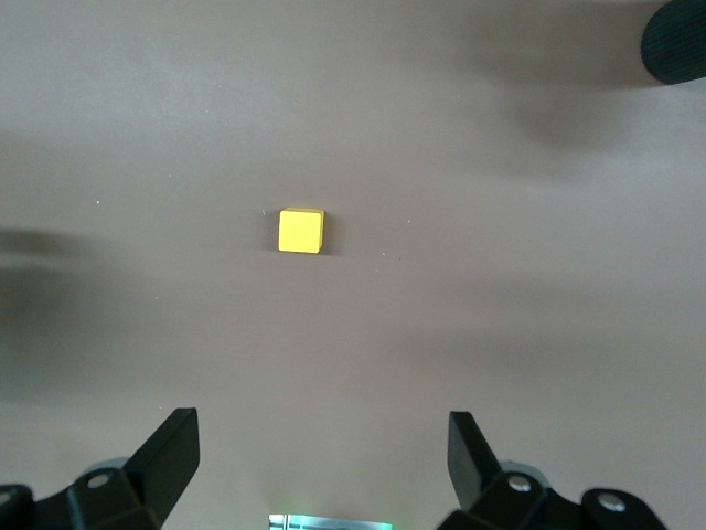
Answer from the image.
> What depth would a depth sensor at the camera report for the point at column 407, row 241, in millimeters?
Judging by eye, the point at column 407, row 241 is 571 millimetres from the camera.
> Is the point at column 430, row 231 at less than 400 millimetres from the camera? True or false?
false
> i need the depth for the point at column 660, row 50
(in millimeters)
In this image, the depth of the point at column 660, row 50 is roughly 478 millimetres.
> So is the point at column 612, row 297 further from the camera than 300 millimetres, would you say? True or false?
true
> Depth estimate for the point at column 351, row 400, please. (in millimeters)
Looking through the camera, the point at column 351, row 400 is about 627 millimetres away.
> Which sits further from the lens, the point at column 627, row 117 or the point at column 684, row 424?
Comparing the point at column 684, row 424 with the point at column 627, row 117, the object at greater depth is the point at column 684, row 424.
